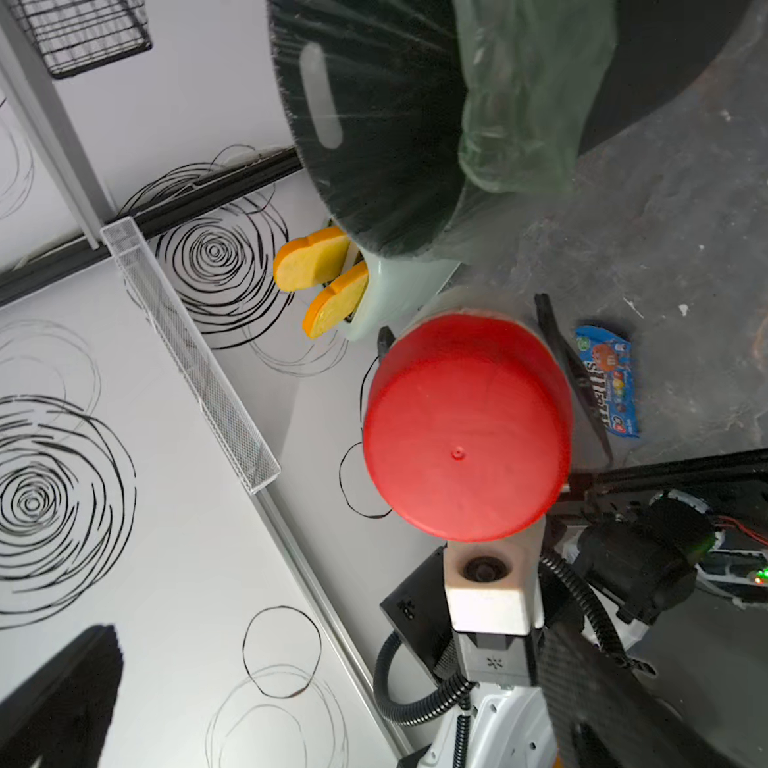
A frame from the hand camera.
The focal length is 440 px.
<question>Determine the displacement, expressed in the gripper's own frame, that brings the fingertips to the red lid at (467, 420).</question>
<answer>3.8 cm right, 2.4 cm up and 5.0 cm forward</answer>
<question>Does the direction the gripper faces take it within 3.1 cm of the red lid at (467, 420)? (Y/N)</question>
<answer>N</answer>
